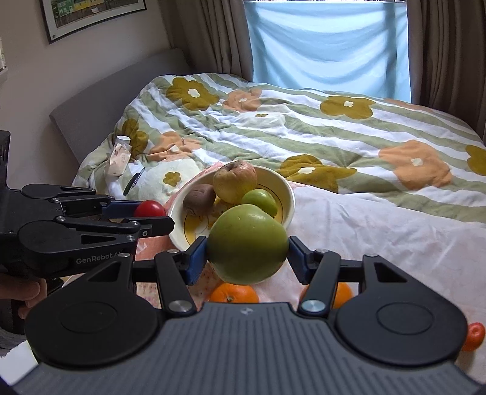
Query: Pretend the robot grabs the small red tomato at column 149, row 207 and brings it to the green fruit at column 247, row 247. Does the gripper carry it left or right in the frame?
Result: Right.
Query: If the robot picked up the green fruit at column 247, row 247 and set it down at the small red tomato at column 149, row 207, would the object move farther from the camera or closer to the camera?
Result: Farther.
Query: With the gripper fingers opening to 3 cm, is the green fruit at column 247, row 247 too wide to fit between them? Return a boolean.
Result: True
